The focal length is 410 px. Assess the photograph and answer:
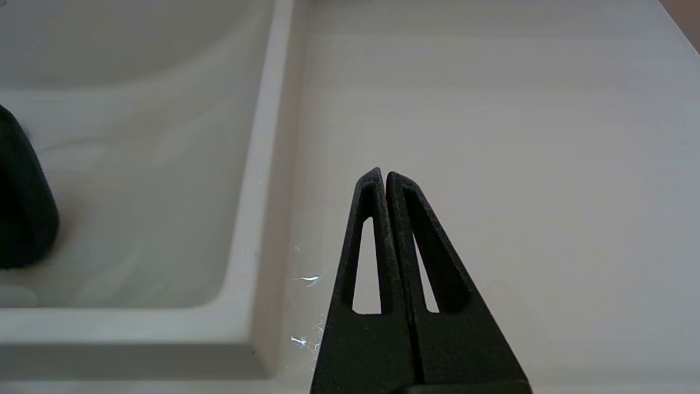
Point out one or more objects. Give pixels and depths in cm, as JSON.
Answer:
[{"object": "counter", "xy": [522, 130], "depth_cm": 33.4}]

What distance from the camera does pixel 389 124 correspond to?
1.108 feet

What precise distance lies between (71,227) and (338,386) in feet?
1.16

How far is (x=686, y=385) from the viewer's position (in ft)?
0.74

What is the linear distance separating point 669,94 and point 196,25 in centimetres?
43.7

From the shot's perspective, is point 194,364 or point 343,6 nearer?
point 194,364

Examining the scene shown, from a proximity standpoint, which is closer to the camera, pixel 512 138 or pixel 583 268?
pixel 583 268

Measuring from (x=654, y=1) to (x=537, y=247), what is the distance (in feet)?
1.15

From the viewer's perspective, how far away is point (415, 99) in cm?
35.3

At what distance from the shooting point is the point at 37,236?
0.29 metres

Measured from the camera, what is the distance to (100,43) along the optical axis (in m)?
0.40

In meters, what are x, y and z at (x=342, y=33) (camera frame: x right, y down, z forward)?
(-0.007, -0.160, 0.402)

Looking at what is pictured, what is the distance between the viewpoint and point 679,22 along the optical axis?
0.54 meters

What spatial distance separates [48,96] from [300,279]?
358 millimetres

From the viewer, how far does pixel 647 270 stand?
26.6 cm

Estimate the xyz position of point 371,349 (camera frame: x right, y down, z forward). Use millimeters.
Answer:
(4, 27, 72)

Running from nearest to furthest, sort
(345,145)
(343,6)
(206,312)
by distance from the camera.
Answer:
1. (206,312)
2. (345,145)
3. (343,6)

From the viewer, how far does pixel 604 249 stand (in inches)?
10.84
